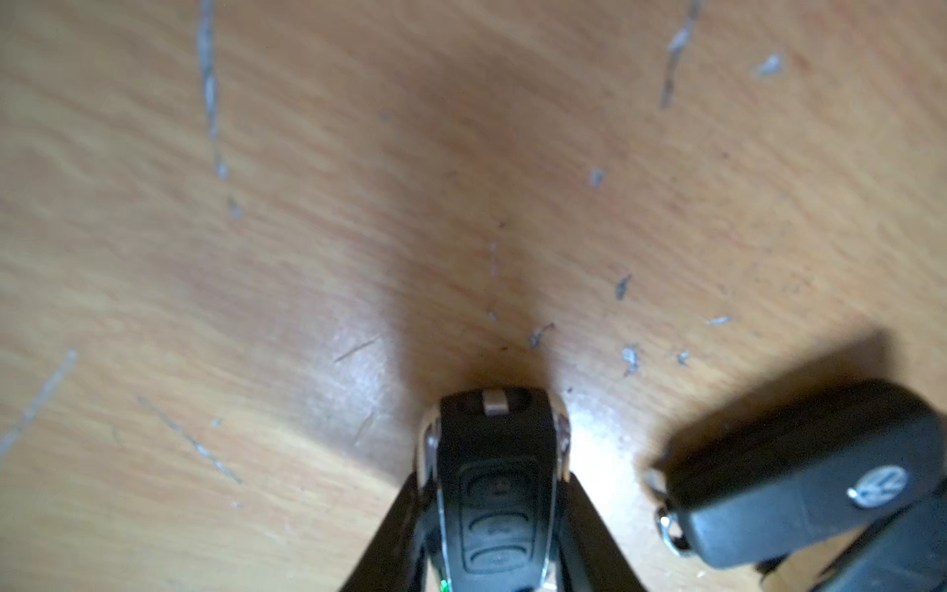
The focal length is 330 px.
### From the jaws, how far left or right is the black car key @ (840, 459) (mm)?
Right by 87 mm

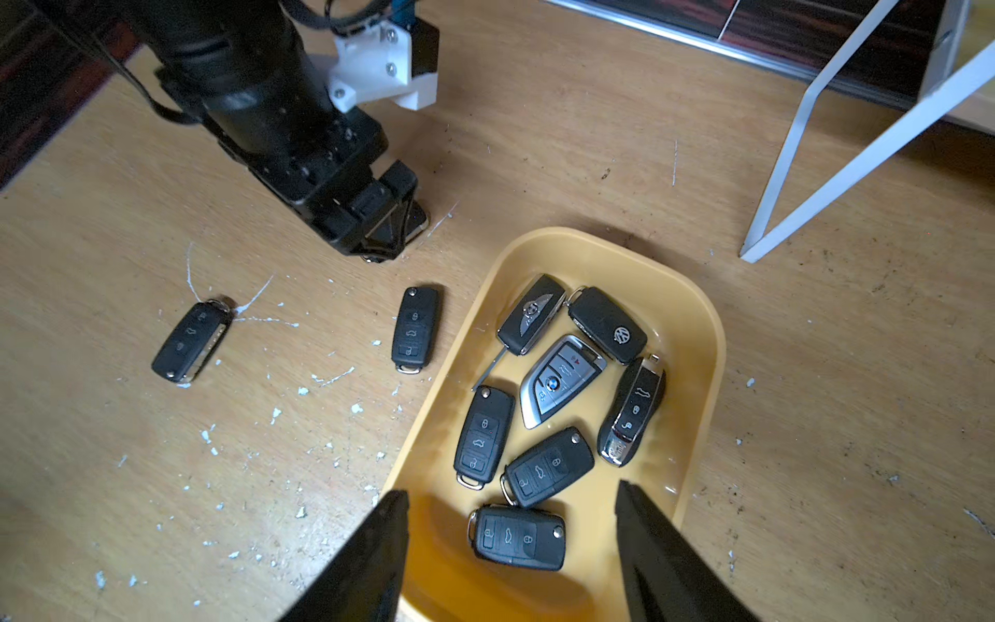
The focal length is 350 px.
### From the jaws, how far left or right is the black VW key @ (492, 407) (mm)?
Left by 10 mm

